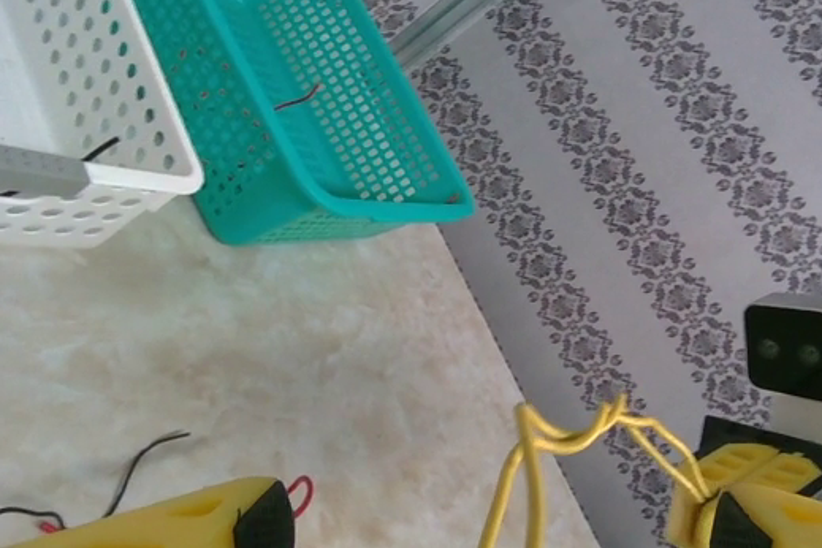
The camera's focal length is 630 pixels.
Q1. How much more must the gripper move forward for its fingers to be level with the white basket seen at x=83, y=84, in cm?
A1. 29.1 cm

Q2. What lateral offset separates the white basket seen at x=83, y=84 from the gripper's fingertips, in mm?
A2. left: 236 mm

